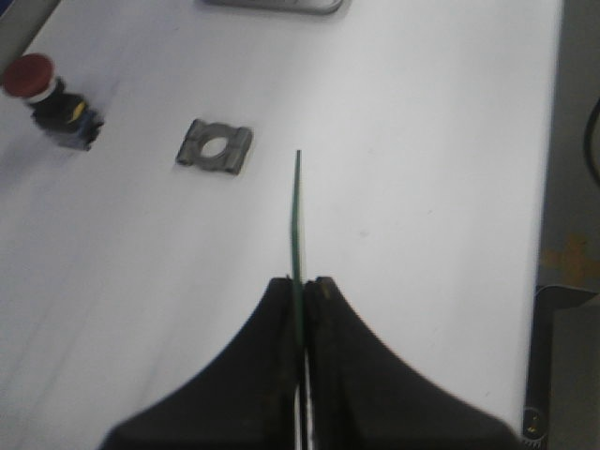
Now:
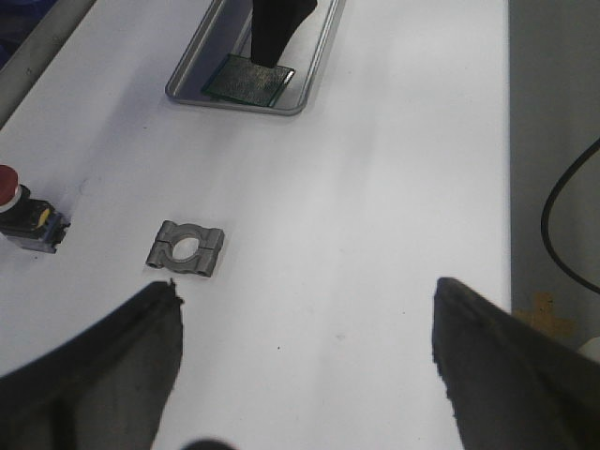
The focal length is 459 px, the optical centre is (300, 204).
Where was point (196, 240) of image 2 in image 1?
[224, 139]
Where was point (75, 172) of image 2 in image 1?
[108, 72]
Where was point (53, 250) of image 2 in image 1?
[87, 148]
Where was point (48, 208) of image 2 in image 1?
[82, 102]
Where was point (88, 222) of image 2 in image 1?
[121, 121]
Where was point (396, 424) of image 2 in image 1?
[414, 314]
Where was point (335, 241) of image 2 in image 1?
[364, 142]
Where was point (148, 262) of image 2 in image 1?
[178, 159]
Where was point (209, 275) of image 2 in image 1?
[237, 172]
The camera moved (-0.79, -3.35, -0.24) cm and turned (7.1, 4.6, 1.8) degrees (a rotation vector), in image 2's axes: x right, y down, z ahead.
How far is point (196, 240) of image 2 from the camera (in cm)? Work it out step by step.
Same point in image 1: (224, 139)
Lens distortion: small
Without the rotation = (224, 139) rotated by (-7.1, -4.6, -1.8) degrees = (185, 199)
Disparity in y = 199 − 240 = -41 px
Pixels from centre = 199 − 204 = -5 px
Depth = (focal length × move down − pixels from centre × move ahead) / disparity = (459 × (-3.35) − (-5) × (-0.24)) / (-41) = (-1537.65 − 1.2) / (-41) = -1538.85 / (-41) = 37.5 cm
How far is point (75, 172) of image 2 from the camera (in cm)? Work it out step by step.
Same point in image 1: (108, 72)
Lens distortion: small
Without the rotation = (108, 72) rotated by (-7.1, -4.6, -1.8) degrees = (66, 135)
Disparity in y = 135 − 172 = -37 px
Pixels from centre = 135 − 204 = -69 px
Depth = (focal length × move down − pixels from centre × move ahead) / disparity = (459 × (-3.35) − (-69) × (-0.24)) / (-37) = (-1537.65 − 16.56) / (-37) = -1554.21 / (-37) = 42.0 cm
